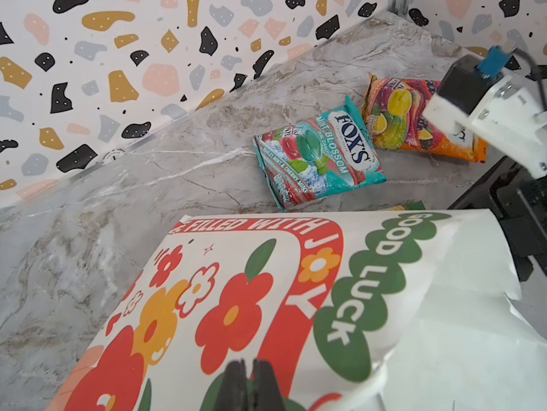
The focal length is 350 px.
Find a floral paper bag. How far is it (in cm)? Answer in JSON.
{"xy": [300, 292], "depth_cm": 13.4}
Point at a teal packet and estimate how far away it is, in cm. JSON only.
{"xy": [318, 157], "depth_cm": 44.2}
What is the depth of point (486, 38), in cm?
61.8
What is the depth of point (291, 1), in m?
0.60
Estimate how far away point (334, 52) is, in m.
0.63
